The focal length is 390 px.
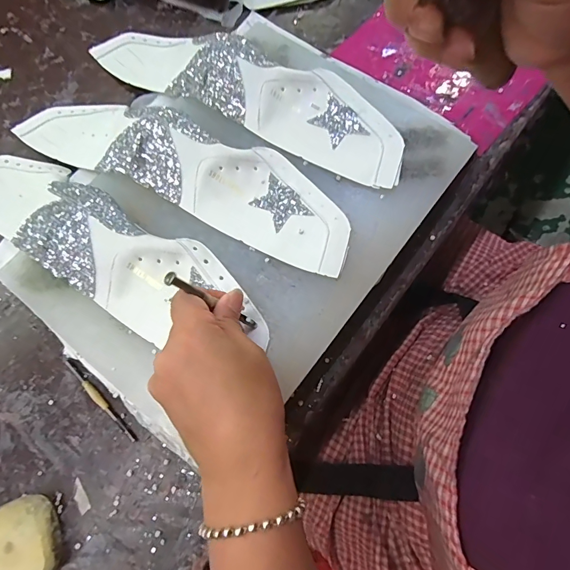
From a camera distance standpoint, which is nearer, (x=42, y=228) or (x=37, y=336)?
(x=42, y=228)

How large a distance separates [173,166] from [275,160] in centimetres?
9.2

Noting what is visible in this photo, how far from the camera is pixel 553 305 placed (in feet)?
0.795

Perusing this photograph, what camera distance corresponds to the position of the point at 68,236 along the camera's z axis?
31.9 cm

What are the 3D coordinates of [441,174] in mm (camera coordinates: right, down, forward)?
(144, -102, 355)

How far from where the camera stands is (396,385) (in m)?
0.455

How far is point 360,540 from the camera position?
428mm

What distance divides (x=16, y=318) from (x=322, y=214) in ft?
1.025

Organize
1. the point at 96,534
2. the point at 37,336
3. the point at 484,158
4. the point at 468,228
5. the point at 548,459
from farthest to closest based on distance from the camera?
the point at 468,228
the point at 484,158
the point at 37,336
the point at 96,534
the point at 548,459

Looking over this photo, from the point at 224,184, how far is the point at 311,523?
14.98 inches

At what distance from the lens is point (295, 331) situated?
31.8 centimetres

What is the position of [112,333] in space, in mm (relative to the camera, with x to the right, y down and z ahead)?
(-143, 40, 319)

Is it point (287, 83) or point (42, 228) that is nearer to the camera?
point (42, 228)

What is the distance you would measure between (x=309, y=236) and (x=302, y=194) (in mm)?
41

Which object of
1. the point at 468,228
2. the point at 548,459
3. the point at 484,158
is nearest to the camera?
the point at 548,459

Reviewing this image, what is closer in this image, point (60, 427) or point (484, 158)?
point (60, 427)

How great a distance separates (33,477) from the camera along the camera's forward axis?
330 millimetres

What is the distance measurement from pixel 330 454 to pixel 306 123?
360 millimetres

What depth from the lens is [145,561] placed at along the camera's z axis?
30.9 centimetres

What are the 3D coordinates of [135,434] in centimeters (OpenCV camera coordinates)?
(-13.1, 13.1, 33.8)

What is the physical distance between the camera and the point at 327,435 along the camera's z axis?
45.5cm

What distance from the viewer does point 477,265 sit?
502 millimetres

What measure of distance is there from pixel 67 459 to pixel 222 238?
23.4 centimetres
